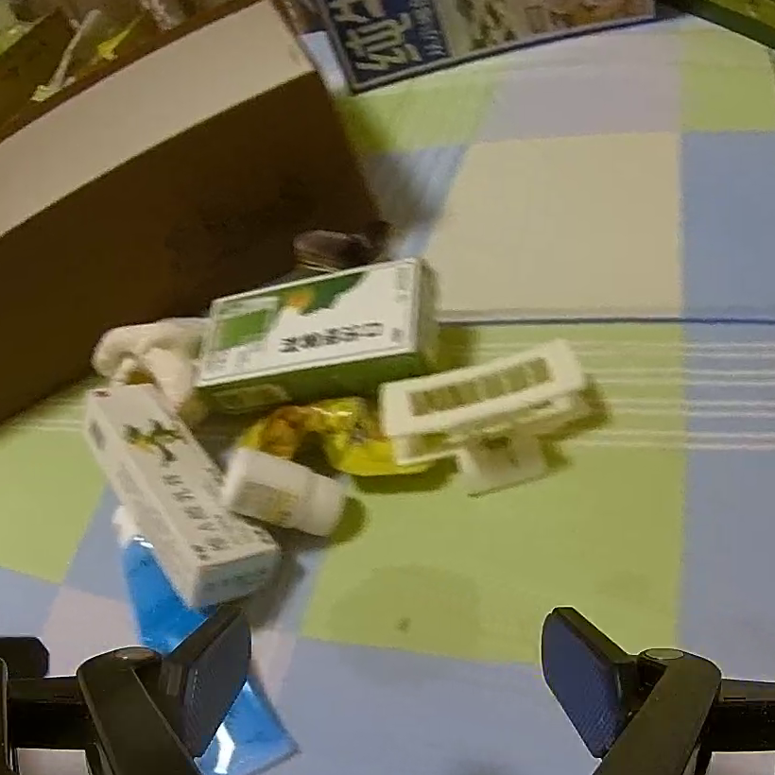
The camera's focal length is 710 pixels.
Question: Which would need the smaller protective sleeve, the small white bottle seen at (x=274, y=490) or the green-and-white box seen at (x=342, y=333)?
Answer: The small white bottle.

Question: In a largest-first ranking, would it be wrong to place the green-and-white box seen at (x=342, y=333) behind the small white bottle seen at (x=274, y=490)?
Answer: Yes.

